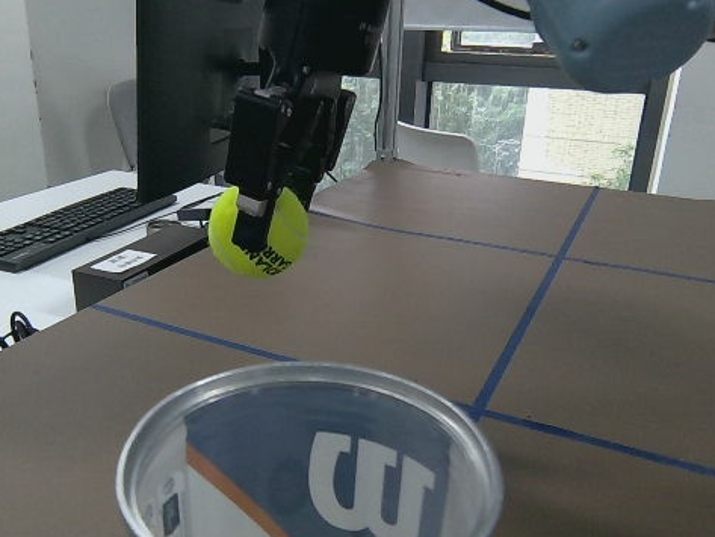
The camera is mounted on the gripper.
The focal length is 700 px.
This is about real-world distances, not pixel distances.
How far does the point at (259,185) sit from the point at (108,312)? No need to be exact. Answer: 15 in
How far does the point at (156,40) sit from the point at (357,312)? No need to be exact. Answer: 18 in
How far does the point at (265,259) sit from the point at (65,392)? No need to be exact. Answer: 10 in
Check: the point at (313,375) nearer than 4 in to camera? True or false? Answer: false
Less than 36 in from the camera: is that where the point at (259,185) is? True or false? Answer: true
